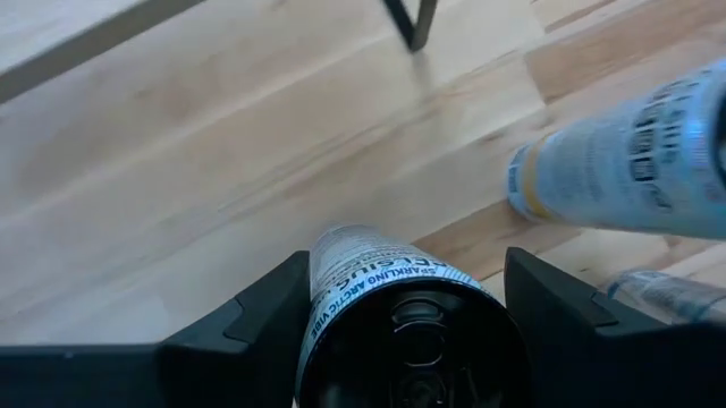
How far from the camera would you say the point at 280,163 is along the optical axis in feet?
0.834

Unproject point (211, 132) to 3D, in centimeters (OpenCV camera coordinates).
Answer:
(-10.7, -5.2, 25.6)

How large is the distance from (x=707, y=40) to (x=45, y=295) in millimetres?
489

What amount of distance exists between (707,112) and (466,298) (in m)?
0.082

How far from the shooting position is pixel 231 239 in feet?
0.837

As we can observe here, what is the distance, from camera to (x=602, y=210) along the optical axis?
0.486ft

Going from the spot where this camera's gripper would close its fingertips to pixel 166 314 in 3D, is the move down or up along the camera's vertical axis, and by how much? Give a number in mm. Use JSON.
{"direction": "down", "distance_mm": 56}

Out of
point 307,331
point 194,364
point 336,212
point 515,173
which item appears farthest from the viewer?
point 336,212

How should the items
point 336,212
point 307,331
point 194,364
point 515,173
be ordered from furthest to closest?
point 336,212
point 515,173
point 307,331
point 194,364

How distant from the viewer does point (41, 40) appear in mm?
107

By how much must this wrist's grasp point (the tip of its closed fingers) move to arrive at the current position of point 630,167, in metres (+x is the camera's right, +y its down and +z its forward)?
(0.079, -0.033, 0.013)

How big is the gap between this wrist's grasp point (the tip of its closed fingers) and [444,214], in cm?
14.8

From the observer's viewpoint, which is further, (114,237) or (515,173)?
(114,237)

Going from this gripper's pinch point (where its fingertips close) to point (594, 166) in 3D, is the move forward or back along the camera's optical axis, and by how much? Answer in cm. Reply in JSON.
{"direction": "forward", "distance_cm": 3.3}

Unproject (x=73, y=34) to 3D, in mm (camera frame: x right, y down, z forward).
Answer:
(-86, -51, 107)

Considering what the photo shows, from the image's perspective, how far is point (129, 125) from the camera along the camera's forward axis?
0.846 ft

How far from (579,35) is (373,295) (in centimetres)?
25.8

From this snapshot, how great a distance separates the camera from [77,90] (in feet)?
0.848

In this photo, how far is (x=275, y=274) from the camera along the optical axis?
89 mm

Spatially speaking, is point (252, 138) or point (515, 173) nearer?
point (515, 173)

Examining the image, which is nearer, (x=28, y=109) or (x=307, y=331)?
(x=307, y=331)

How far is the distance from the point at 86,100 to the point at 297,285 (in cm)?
26.6

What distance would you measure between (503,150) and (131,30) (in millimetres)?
216

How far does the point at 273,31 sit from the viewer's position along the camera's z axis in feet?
0.831

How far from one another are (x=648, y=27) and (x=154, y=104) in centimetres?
34.3

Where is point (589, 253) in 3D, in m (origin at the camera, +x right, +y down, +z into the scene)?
(0.152, 0.031, 0.247)

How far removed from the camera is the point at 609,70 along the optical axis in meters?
0.246
